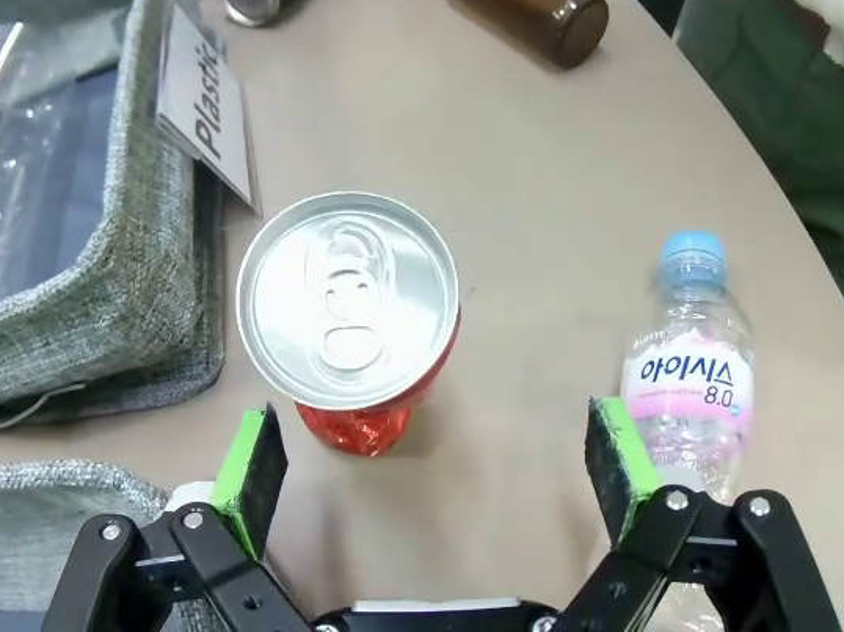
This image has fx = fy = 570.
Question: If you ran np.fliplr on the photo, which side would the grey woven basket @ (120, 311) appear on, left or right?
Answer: right

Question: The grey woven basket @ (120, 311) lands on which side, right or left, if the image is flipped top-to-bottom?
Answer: left

